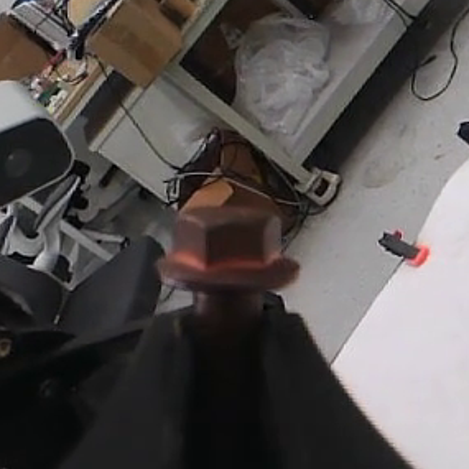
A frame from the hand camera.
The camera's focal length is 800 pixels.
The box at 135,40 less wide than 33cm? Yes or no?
yes
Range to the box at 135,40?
197cm
